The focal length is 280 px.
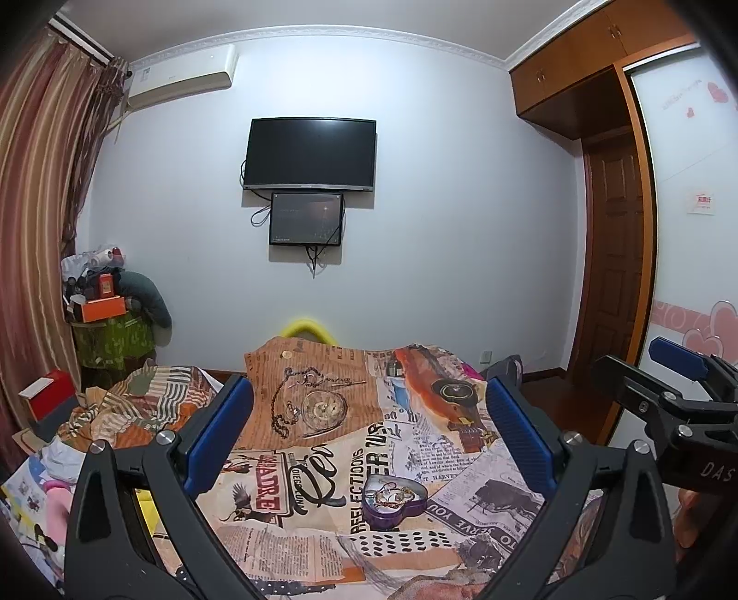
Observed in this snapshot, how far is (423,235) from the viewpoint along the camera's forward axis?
5.354 ft

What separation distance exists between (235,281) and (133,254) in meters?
0.801

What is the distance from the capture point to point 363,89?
141.4cm

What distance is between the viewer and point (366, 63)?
4.512ft

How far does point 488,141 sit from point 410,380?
5.327 ft

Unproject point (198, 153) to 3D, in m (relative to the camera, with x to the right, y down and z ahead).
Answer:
(-1.045, -0.877, 1.327)

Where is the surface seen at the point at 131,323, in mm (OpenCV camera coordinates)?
(-1345, 145, 1175)

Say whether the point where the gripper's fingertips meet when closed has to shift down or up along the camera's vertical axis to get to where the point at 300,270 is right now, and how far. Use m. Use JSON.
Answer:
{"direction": "up", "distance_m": 0.188}

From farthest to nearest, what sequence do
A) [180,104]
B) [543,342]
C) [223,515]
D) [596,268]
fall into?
[543,342] → [596,268] → [180,104] → [223,515]

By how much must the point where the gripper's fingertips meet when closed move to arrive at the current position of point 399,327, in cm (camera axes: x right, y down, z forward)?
(17.9, 14.9, 158.1)

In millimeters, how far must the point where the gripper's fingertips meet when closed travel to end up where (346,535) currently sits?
331

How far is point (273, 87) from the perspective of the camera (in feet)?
4.351

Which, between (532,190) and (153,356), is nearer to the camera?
(153,356)

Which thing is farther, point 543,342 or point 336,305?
point 543,342

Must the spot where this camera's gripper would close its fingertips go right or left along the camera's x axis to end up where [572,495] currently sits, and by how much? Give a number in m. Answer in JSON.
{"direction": "right", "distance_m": 0.052}

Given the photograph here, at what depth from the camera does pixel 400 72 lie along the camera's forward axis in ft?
4.650

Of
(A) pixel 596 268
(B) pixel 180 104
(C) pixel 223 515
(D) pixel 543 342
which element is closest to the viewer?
(C) pixel 223 515

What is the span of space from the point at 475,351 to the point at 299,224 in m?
1.393

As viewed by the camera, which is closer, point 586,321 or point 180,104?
point 180,104

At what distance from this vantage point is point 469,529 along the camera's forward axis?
280 mm

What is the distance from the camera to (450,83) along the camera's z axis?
1.473 metres

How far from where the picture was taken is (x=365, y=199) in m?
1.544

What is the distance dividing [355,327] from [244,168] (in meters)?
1.145

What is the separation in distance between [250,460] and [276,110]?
5.676 feet

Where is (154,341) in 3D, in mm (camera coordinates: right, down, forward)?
(-1427, 290, 1467)

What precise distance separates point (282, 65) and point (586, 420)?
3048 millimetres

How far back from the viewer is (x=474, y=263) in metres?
1.715
